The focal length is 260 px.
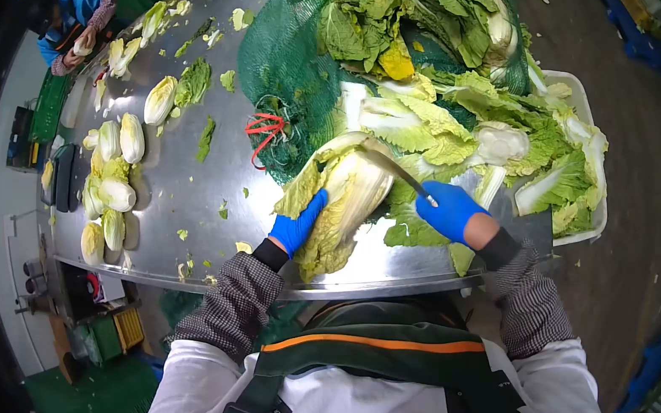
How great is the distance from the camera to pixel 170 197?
599 mm

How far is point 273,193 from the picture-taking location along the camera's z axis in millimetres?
533

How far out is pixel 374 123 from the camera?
471 millimetres

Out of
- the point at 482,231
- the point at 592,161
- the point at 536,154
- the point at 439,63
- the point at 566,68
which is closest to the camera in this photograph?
the point at 482,231

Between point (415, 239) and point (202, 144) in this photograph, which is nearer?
point (415, 239)

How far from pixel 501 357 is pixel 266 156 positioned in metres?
0.484

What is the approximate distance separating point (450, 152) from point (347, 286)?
32.2 centimetres

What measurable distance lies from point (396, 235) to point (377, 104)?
254 millimetres

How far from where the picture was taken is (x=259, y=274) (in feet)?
1.196

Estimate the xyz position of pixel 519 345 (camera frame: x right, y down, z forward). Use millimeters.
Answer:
(239, 187, 234)

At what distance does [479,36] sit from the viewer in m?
0.320

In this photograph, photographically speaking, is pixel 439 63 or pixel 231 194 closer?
pixel 439 63

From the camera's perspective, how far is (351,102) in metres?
0.498

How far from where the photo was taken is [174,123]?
62.0cm

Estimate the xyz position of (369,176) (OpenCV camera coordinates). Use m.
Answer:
(0.056, -0.043, 0.366)

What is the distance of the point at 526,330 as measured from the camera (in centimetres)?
23.1

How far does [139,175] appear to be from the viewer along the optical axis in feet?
2.148

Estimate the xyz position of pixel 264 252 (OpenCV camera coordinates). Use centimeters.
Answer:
(-10.4, 7.2, 39.6)

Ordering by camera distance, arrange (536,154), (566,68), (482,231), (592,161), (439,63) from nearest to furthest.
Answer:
(482,231)
(536,154)
(439,63)
(592,161)
(566,68)

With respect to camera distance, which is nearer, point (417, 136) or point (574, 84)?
point (417, 136)

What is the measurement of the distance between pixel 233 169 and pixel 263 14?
1.114 feet

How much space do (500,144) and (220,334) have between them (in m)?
0.545

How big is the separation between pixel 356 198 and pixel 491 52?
1.198 ft
